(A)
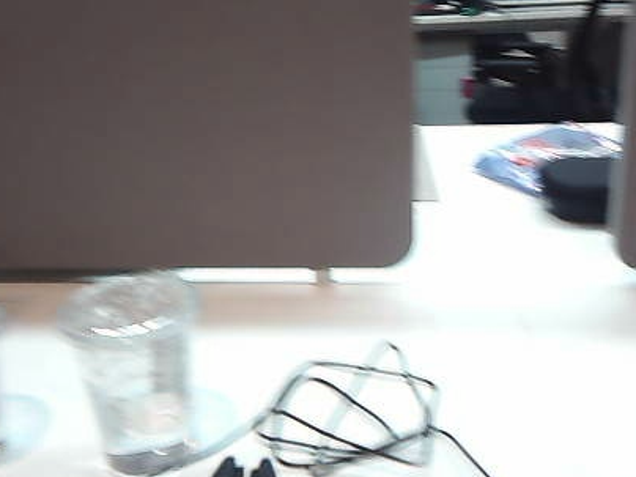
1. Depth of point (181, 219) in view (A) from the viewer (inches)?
30.5 inches
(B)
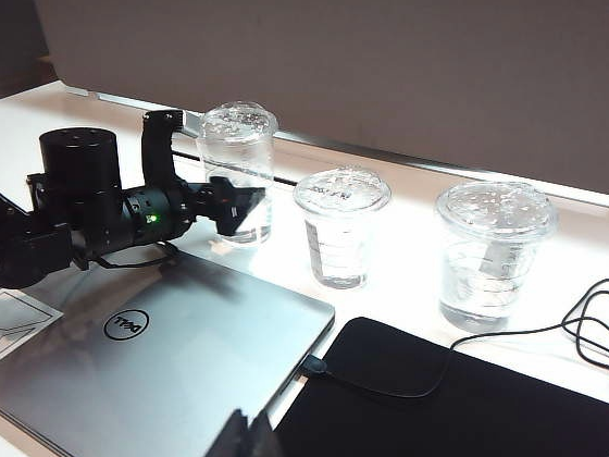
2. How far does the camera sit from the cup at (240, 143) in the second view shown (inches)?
19.1 inches
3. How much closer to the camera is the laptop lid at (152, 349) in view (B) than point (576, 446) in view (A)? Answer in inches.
4.1 inches
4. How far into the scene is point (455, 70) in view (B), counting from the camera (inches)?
25.8 inches
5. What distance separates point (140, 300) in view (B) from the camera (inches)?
18.9 inches
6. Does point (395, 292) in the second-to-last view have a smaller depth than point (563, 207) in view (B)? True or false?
False
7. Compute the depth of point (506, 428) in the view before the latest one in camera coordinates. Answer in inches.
21.8 inches
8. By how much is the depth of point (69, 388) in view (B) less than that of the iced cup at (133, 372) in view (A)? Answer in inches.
3.2 inches
